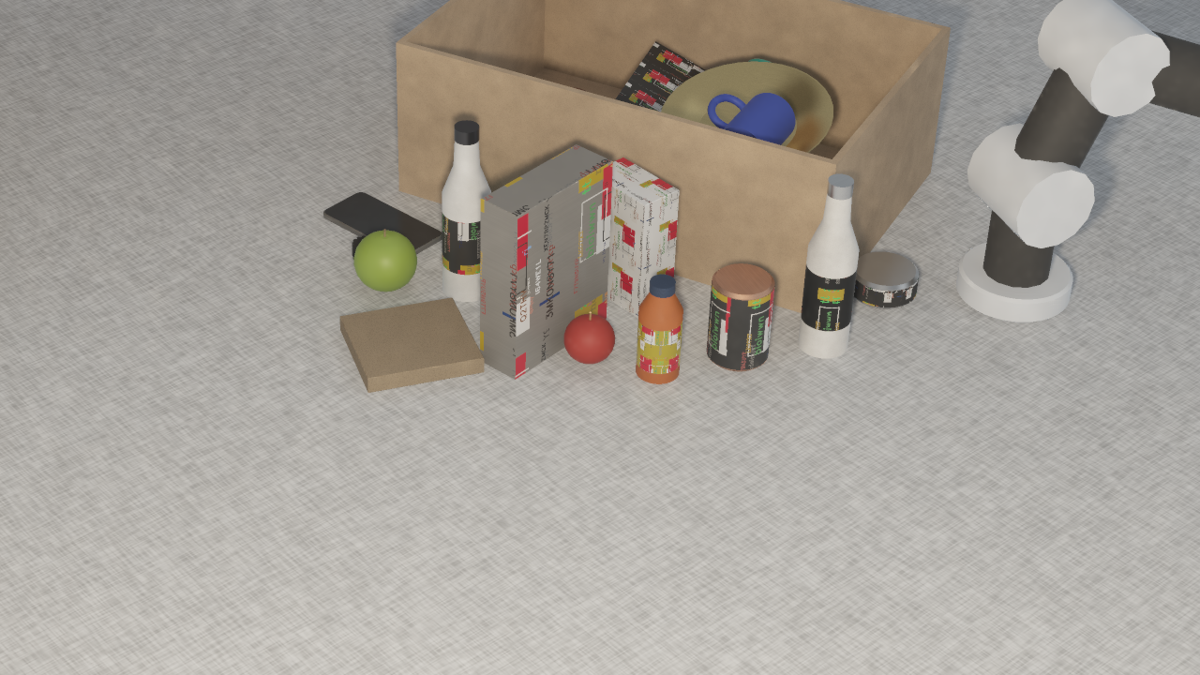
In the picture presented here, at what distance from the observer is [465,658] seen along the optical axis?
7.421 ft

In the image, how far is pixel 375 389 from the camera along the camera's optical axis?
2618 mm

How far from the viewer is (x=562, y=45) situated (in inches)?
127.22

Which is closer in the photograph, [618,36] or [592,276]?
[592,276]

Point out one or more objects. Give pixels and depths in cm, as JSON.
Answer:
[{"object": "bottle", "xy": [830, 276], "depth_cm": 263.7}]

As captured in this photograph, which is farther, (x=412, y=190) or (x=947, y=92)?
(x=947, y=92)

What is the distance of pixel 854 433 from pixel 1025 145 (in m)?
0.42

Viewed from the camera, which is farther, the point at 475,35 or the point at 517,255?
the point at 475,35

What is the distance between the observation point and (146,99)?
124.34 inches

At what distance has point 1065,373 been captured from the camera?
8.846 feet

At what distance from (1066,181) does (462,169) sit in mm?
718

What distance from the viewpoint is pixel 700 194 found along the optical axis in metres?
2.76

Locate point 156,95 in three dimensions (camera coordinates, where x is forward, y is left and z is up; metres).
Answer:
(3.170, 0.624, 0.340)

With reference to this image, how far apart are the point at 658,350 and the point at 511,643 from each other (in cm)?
47.7

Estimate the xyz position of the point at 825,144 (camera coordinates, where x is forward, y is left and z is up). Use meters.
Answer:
(3.112, -0.311, 0.266)

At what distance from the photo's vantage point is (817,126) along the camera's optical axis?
9.388ft

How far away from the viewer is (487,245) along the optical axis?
2.57 metres
